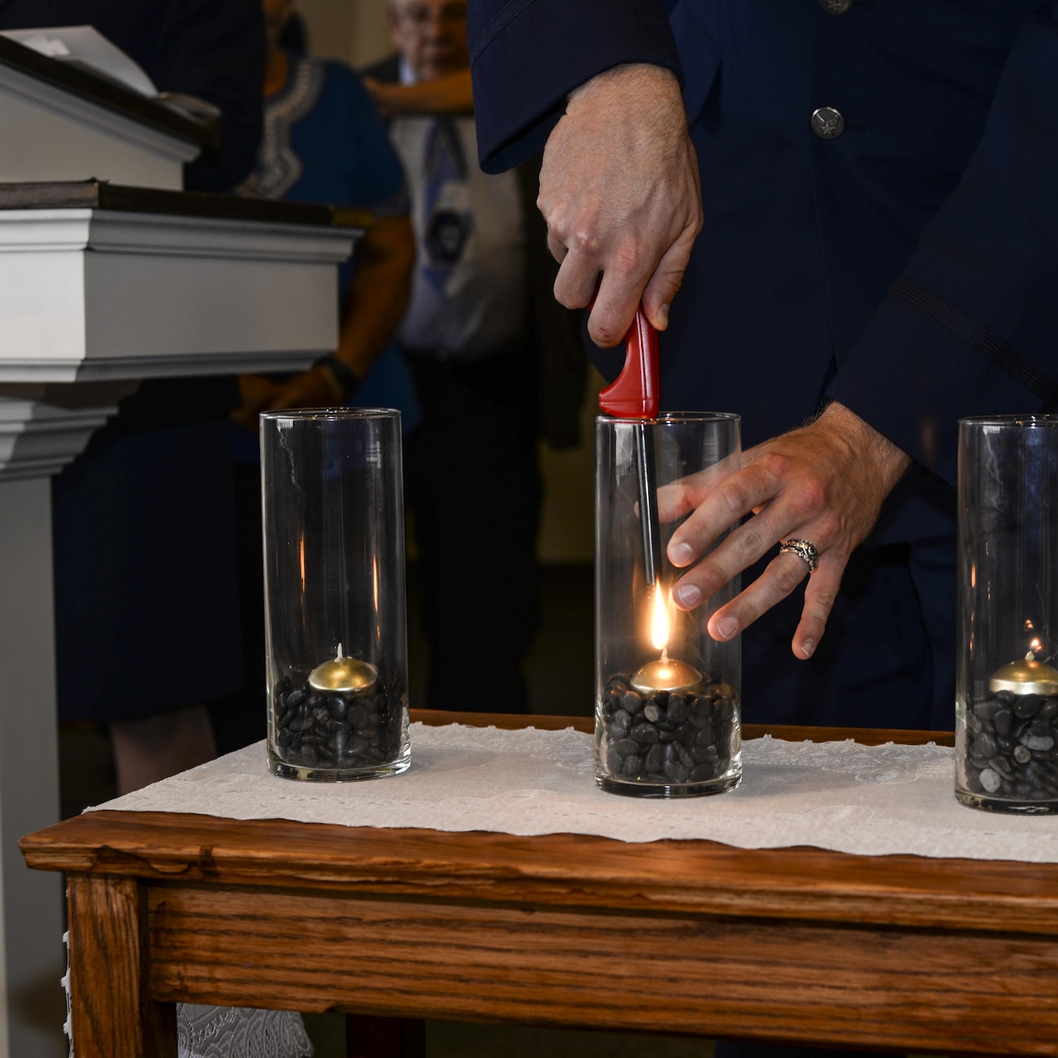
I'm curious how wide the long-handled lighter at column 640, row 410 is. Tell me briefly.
0.03 m or so.
